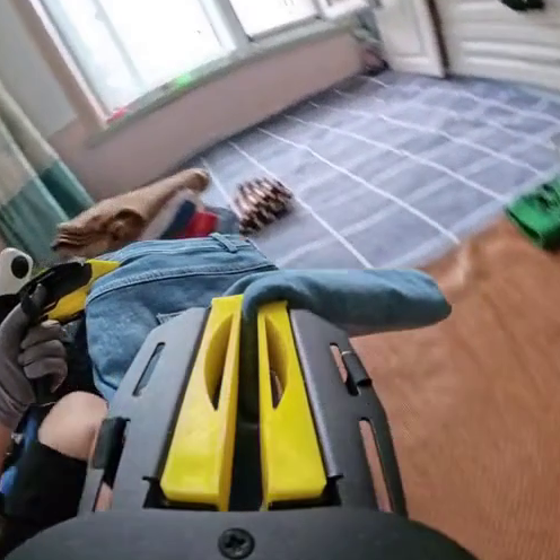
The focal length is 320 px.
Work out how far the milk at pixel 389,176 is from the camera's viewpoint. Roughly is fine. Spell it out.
not in view
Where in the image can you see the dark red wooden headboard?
can't see any dark red wooden headboard
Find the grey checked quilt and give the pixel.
414,159
